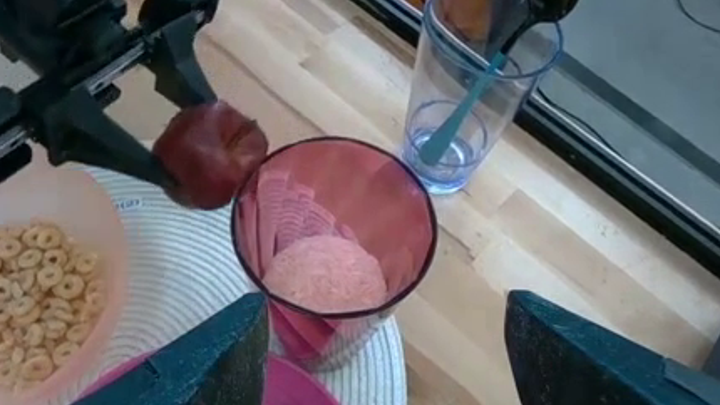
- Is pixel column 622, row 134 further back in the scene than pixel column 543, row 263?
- yep
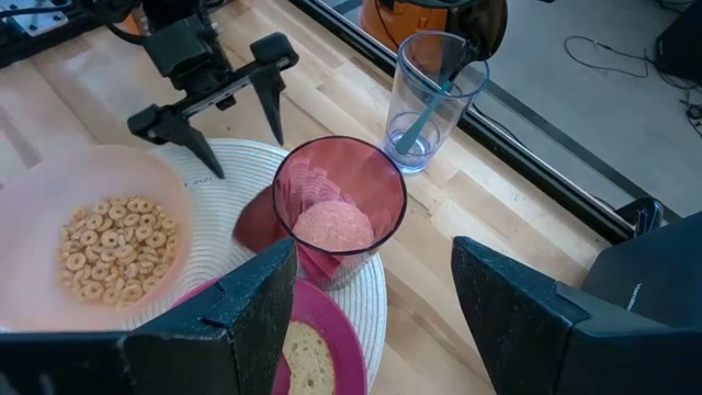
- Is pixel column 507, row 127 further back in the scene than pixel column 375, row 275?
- yep
